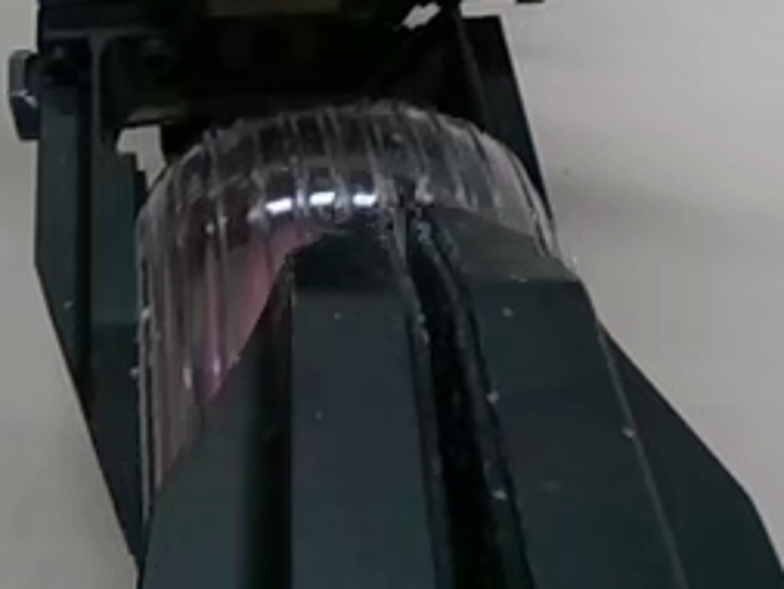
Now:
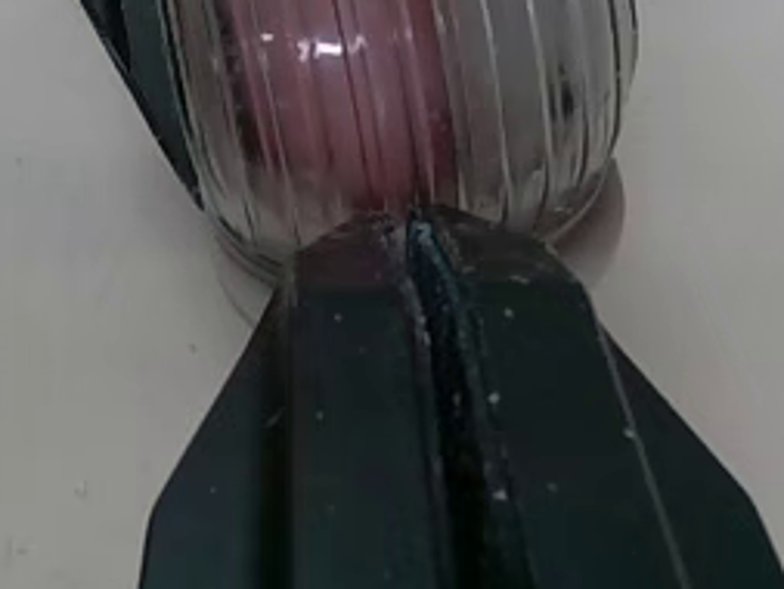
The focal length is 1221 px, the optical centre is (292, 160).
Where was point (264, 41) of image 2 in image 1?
hidden
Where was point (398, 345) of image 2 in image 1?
on the gripper
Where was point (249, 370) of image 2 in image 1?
on the gripper
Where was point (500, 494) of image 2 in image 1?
on the gripper
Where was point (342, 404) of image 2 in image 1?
on the gripper
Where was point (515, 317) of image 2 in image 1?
on the gripper
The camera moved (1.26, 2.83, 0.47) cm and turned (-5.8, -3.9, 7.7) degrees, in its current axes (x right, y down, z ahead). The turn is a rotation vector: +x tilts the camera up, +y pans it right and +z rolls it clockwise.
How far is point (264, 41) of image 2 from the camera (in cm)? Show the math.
Match in image 1: hidden, so can't triangulate
Depth ≈ 12.0 cm
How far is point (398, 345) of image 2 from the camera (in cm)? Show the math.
Match in image 1: it moves with the camera, so can't triangulate
Depth ≈ 7.0 cm
